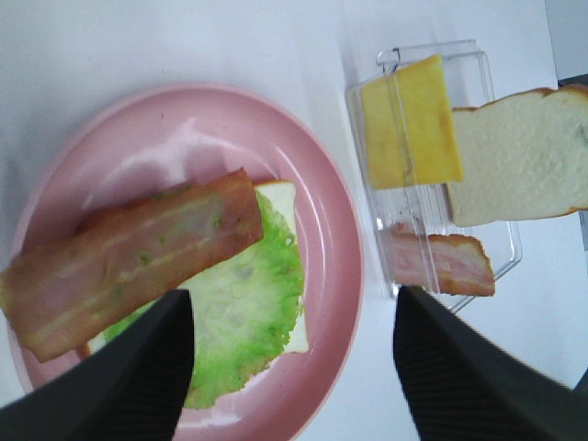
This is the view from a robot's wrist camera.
Please determine how far apart the surface at 568,224 and the surface at 109,128 are. Round it.
They're about 60 cm apart.
Which is at less depth: the surface at 509,16 or the surface at 109,128?
The surface at 109,128 is in front.
Find the distance between the surface at 568,224 and the camera. Round it.
Its depth is about 61 cm.
The surface at 553,185 is how far from the camera? Round it.
Maybe 36 cm.
I need to know if the surface at 202,218 is closer than 30 cm to the camera. Return a boolean.
True
quick q: the surface at 582,138 under 68 cm from the cam? Return a boolean.
True
I'd like to know the distance between the surface at 553,185 and the surface at 509,16. Round it.
approx 26 cm
